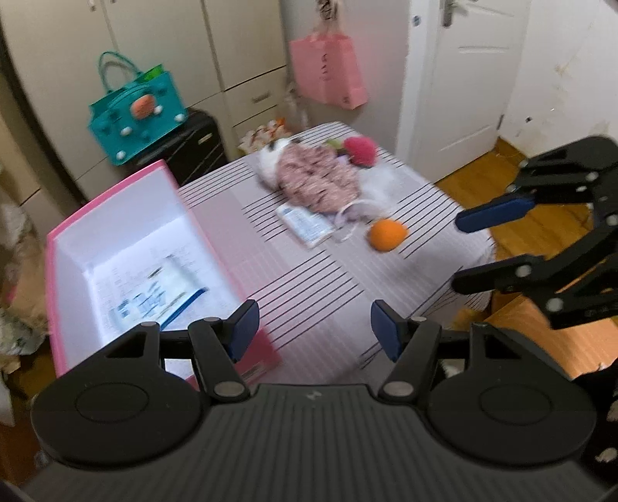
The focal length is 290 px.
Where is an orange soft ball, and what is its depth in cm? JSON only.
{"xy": [387, 234], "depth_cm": 34.0}
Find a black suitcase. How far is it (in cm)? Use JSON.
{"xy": [192, 150], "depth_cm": 86.4}
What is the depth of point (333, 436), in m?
0.04
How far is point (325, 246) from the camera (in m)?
0.37
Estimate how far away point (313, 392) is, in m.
0.06
